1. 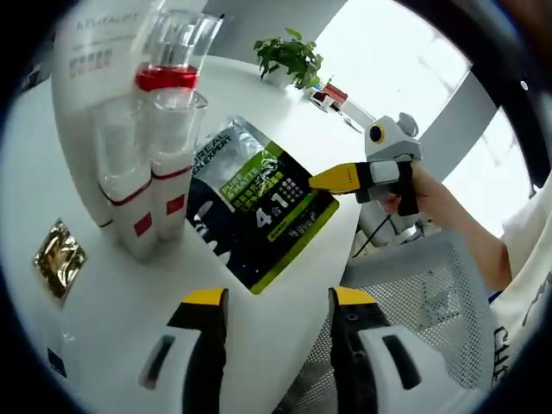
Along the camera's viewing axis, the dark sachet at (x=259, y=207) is 16.0 cm out.
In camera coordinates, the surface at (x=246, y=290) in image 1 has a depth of 14.9 cm.
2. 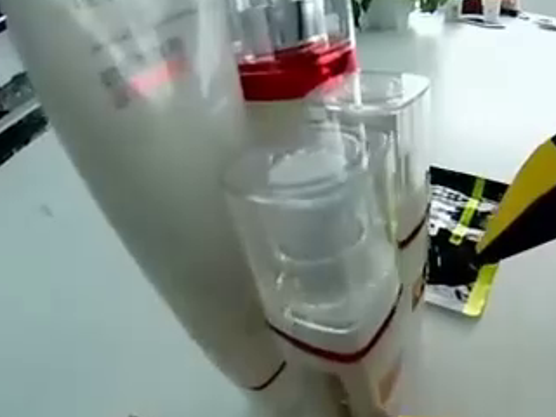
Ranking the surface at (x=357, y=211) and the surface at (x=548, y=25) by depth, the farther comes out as the surface at (x=548, y=25).
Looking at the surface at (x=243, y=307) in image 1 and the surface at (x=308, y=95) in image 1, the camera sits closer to the surface at (x=243, y=307) in image 1.
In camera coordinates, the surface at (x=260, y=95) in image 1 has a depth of 55.0 cm.
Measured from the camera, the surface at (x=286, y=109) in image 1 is 56.6 cm away.
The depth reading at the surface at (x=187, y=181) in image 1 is 10.8 cm.
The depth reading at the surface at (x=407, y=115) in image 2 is 7.8 cm.
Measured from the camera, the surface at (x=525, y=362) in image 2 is 12.7 cm away.
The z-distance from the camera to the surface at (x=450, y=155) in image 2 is 27.9 cm.
